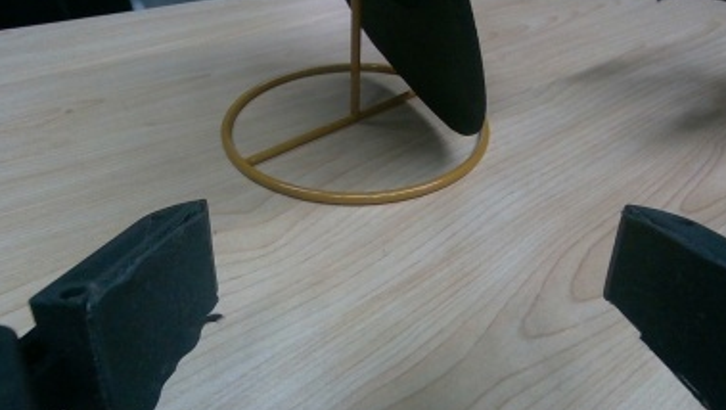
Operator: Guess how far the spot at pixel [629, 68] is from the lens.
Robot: Looks like 32.7 cm.
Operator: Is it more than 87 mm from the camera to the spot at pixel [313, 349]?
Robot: Yes.
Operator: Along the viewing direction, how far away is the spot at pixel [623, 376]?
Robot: The camera is 13.3 cm from the spot at pixel [623, 376].
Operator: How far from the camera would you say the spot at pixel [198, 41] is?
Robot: The depth is 37.0 cm.
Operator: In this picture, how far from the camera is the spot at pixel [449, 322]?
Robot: Its depth is about 14.9 cm.
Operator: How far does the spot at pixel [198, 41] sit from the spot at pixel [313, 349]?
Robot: It comes to 32.6 cm.
